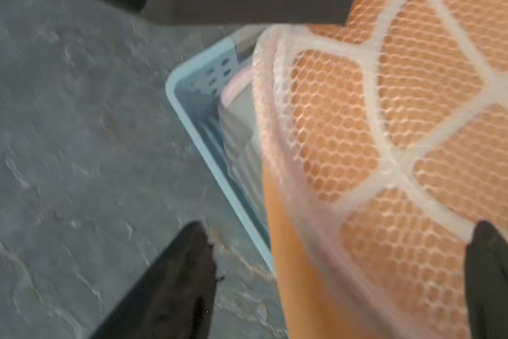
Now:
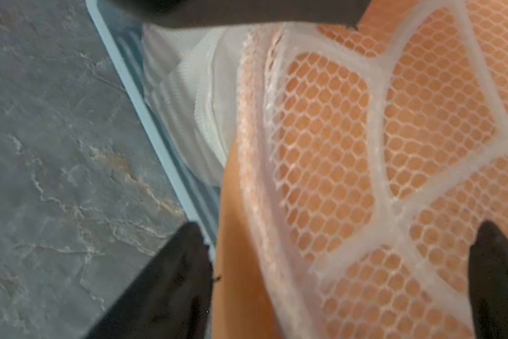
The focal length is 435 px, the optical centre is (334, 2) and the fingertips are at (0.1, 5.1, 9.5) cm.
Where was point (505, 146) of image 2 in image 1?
[496, 93]
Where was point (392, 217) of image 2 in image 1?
[394, 160]
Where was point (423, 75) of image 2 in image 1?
[405, 48]
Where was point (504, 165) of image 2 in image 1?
[497, 108]
